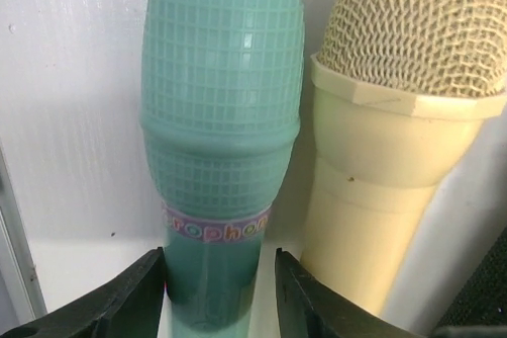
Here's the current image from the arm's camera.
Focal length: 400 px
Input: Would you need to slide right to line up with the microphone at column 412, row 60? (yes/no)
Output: yes
